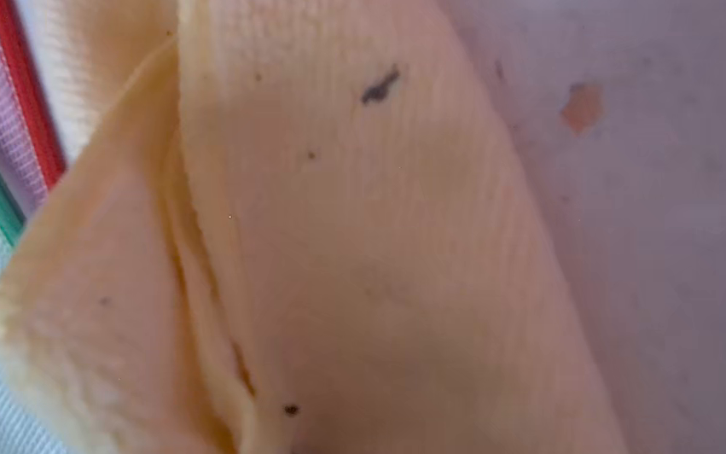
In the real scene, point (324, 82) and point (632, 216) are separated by 0.049 meters, point to point.
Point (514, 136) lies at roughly 0.095 meters from the camera.
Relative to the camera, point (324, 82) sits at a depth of 0.084 meters.
